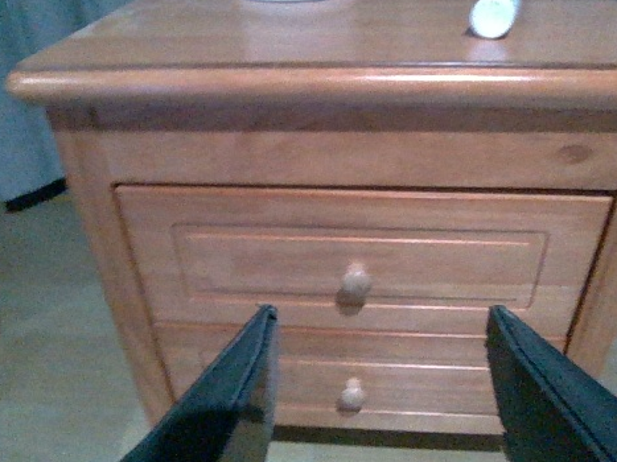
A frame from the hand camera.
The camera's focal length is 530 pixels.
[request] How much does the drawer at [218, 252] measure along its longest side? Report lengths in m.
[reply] Approx. 0.382 m.
